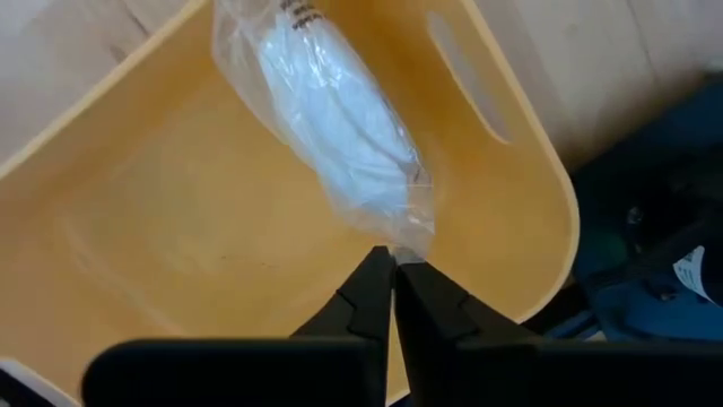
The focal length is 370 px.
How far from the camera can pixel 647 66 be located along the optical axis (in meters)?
0.17

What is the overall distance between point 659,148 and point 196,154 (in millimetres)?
211

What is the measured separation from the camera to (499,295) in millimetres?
130

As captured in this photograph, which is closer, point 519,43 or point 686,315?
point 519,43

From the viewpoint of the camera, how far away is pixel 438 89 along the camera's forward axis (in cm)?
14.5

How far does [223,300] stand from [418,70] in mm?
147

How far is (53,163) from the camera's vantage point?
0.448 ft

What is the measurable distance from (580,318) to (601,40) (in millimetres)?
136

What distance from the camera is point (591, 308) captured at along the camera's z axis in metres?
0.18

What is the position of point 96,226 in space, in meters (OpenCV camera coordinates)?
(-0.126, 0.011, 0.175)

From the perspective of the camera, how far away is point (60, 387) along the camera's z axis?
143 mm

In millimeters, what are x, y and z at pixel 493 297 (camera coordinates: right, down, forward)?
(48, 34, 132)

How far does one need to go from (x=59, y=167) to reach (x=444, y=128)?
0.16m

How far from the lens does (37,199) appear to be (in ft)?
0.53

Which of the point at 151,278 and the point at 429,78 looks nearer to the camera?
the point at 429,78

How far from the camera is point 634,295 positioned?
182 millimetres

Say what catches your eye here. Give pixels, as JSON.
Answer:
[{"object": "clear bag", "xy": [409, 240]}]

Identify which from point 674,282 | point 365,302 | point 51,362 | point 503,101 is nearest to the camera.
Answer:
point 365,302
